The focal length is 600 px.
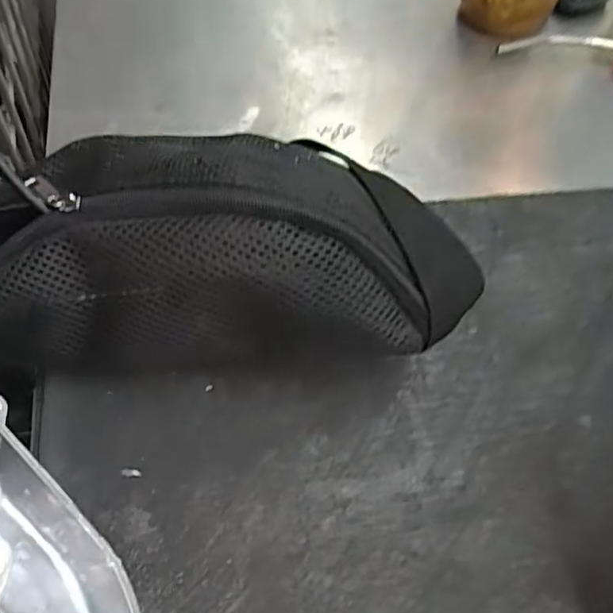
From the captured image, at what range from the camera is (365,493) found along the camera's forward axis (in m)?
0.30

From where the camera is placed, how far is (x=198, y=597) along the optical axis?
25.8cm

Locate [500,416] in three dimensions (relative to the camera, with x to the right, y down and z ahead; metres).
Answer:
(0.099, 0.061, 0.340)

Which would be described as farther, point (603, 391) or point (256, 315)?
point (603, 391)

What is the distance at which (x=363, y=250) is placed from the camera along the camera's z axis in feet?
0.98

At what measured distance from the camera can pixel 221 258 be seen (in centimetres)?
28.0

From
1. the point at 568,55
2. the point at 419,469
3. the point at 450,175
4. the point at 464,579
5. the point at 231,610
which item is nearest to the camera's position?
the point at 231,610

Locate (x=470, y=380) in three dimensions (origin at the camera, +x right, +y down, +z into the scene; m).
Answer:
(0.086, 0.044, 0.352)

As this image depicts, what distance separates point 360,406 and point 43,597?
18.7 cm

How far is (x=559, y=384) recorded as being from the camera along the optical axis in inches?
14.09

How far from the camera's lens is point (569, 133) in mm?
487

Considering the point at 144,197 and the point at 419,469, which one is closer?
the point at 144,197

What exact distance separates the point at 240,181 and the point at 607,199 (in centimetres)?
27.0

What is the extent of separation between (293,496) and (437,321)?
0.367ft

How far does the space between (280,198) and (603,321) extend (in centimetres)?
21.5

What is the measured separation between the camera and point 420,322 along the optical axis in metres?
0.31

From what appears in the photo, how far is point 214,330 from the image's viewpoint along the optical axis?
29.9 cm

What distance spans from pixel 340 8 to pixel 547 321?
1.078 ft

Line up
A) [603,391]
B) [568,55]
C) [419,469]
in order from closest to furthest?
[419,469] → [603,391] → [568,55]

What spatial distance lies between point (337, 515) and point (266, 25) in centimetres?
41.0

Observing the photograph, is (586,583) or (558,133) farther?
(558,133)

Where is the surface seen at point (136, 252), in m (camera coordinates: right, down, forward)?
(-0.081, -0.025, 0.279)

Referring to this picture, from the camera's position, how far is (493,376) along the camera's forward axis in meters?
0.36
